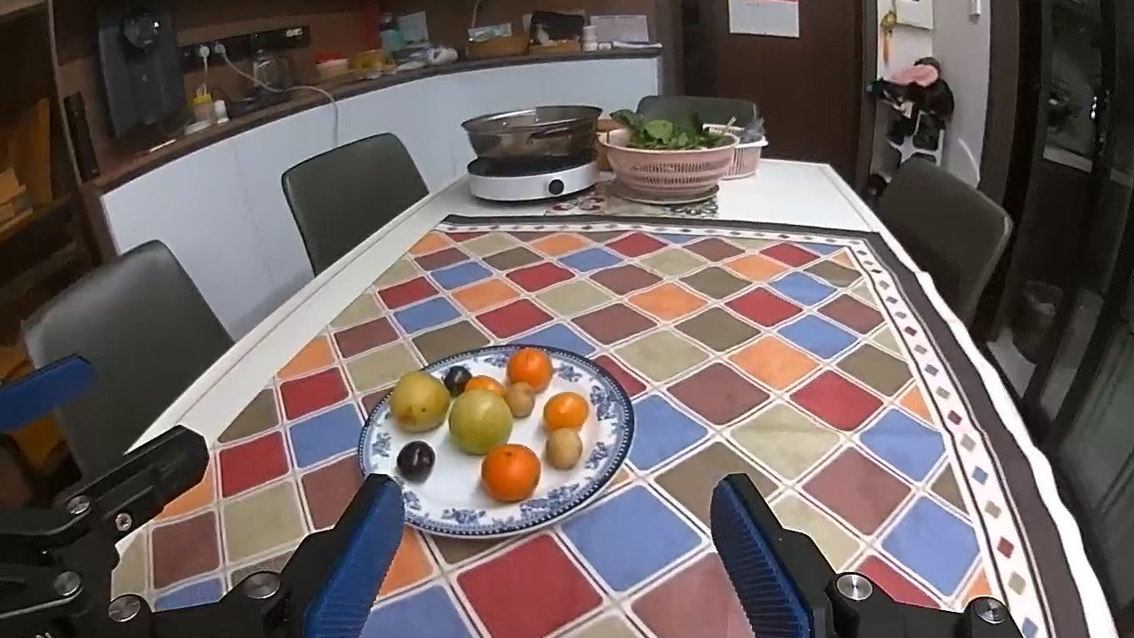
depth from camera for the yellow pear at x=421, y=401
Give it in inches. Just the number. 15.4
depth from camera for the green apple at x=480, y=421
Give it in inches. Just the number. 14.7
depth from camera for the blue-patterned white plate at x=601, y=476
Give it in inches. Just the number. 13.5
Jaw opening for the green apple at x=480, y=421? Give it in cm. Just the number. 4.8
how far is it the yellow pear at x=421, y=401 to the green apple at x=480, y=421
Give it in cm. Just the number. 5.4
